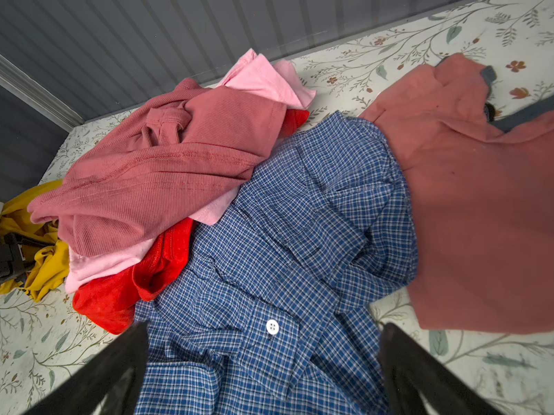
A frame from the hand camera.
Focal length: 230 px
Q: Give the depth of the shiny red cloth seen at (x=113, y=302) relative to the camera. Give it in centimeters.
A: 25.7 cm
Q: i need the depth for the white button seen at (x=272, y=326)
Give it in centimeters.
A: 22.3 cm
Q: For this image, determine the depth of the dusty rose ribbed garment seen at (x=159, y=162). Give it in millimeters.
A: 246 mm
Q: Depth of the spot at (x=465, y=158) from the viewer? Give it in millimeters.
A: 222 mm
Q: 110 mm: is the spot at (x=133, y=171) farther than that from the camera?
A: yes
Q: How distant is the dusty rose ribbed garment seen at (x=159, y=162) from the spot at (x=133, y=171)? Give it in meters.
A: 0.029 m
